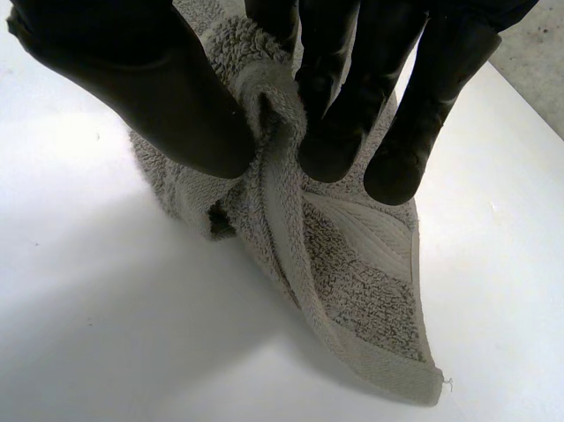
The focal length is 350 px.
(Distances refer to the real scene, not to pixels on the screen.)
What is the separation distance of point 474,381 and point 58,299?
21.7 cm

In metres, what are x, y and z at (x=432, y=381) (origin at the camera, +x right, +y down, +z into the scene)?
(0.077, 0.088, 0.178)

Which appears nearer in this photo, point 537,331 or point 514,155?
point 537,331

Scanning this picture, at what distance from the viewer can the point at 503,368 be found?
0.691 feet

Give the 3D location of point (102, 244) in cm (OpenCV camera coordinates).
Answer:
(-7.8, 1.5, 15.0)

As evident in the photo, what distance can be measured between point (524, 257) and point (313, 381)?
0.227 metres

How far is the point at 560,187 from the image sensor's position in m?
0.413

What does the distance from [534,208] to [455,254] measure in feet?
0.538

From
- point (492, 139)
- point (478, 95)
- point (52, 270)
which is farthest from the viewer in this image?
point (478, 95)

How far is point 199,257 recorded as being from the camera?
0.166 m

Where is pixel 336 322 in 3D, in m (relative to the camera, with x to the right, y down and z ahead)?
(0.027, 0.054, 0.170)

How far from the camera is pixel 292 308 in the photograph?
17.2 cm

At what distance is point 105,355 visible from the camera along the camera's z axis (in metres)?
0.135

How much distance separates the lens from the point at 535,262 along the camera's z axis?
290 millimetres

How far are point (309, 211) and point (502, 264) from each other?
0.573 feet

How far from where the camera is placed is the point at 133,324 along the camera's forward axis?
0.469ft

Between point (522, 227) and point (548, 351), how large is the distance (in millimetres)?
113

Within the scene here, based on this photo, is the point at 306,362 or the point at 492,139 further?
the point at 492,139

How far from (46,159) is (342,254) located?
15.1cm

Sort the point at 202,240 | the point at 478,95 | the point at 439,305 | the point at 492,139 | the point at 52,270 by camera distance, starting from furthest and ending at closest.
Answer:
the point at 478,95, the point at 492,139, the point at 439,305, the point at 202,240, the point at 52,270

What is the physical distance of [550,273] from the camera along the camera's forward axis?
29.3 cm

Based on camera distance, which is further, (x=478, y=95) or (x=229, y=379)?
(x=478, y=95)

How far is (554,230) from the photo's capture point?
1.116 feet
